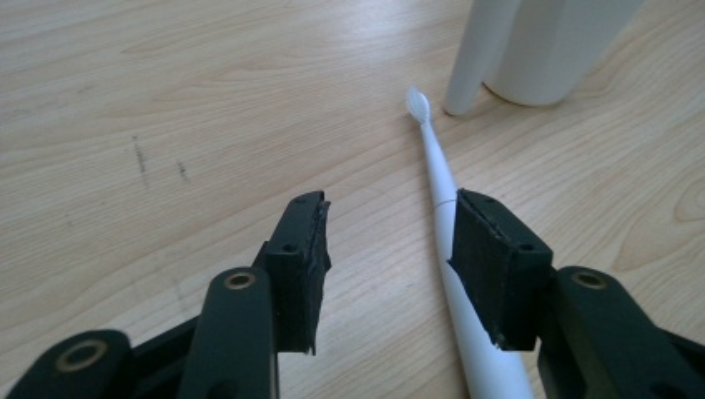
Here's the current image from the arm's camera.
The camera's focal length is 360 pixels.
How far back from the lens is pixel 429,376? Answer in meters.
0.163 m
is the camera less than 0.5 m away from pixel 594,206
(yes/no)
yes
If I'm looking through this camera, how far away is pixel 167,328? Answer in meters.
0.169 m
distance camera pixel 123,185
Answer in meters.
0.204 m
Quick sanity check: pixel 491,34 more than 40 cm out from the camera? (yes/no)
no
